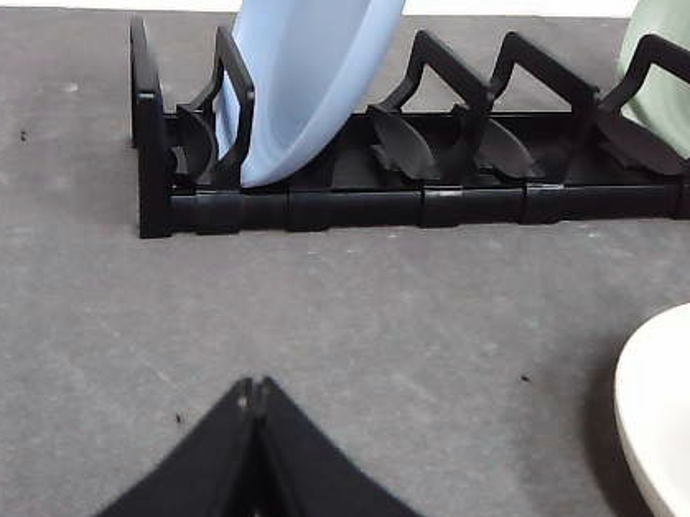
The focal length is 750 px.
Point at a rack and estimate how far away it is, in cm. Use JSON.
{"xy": [466, 163], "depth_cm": 40.2}
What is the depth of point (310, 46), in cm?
41.6
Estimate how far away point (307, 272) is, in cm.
36.5
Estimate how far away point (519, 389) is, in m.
0.310
